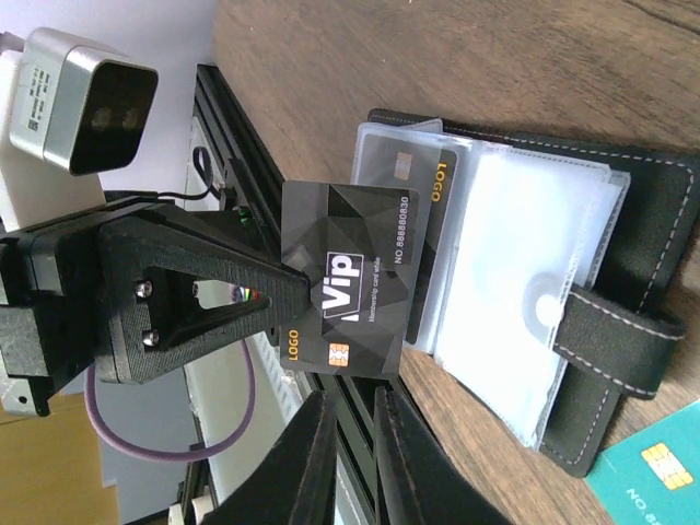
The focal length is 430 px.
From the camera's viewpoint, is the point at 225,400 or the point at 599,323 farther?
the point at 225,400

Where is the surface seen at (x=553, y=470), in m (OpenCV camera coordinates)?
(0.074, 0.075, 0.152)

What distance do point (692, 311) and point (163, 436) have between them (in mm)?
3515

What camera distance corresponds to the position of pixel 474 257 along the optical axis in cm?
16.3

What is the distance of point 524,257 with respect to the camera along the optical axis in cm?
14.0

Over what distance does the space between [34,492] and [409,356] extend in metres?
3.487

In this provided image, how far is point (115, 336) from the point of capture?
0.168m

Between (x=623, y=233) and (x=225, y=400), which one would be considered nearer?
(x=623, y=233)

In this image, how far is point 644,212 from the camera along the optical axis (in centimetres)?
11.8

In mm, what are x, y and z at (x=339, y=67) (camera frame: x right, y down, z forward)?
(-5, -117, 255)

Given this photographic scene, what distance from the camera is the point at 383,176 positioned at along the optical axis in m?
0.193

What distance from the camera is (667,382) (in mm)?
119

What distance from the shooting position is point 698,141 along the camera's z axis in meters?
0.109

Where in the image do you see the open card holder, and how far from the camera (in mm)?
(613, 317), 113 mm

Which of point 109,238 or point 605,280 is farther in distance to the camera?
point 109,238

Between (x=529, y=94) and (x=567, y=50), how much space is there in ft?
0.056

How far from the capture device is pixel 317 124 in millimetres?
284

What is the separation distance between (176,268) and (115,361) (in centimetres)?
4.8
